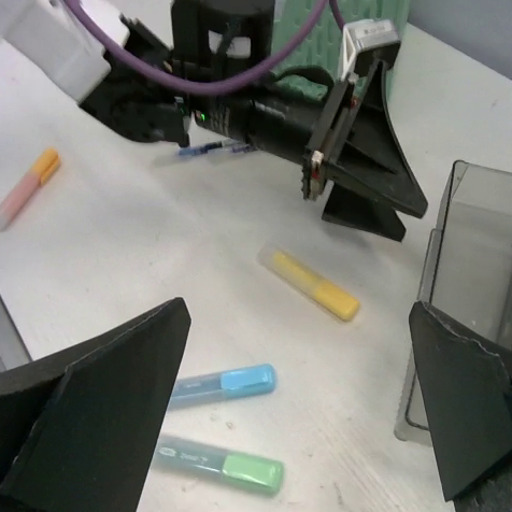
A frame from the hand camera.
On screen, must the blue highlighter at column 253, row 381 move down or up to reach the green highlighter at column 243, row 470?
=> down
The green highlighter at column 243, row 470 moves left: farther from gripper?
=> yes
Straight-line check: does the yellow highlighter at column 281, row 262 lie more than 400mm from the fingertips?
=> no
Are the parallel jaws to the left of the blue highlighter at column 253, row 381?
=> no
